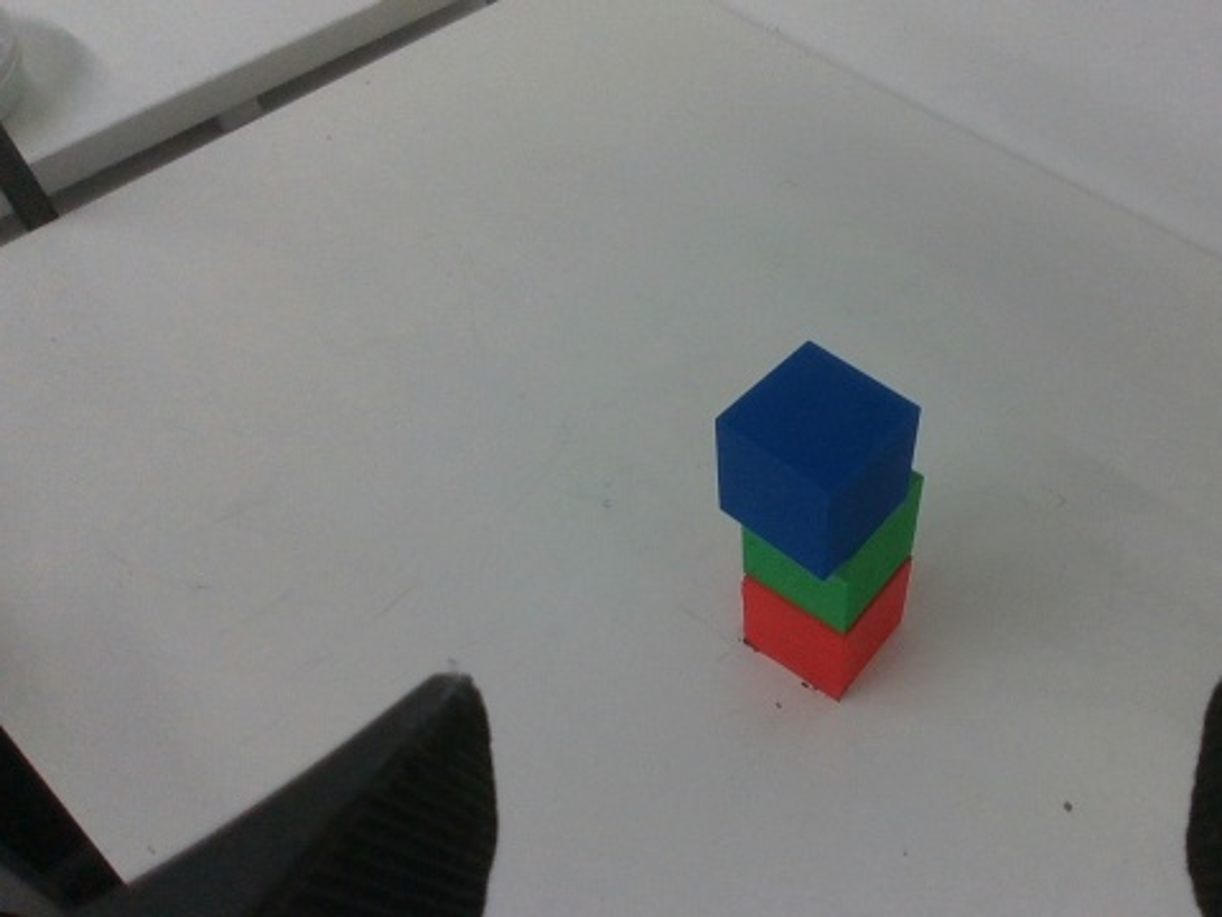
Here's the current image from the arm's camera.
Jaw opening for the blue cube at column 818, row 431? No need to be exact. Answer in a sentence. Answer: My estimate is 7 centimeters.
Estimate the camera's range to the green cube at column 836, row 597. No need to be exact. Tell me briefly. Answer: Looks like 42 centimeters.
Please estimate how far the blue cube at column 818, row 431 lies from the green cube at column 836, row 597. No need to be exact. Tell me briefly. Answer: Somewhere around 8 centimeters.
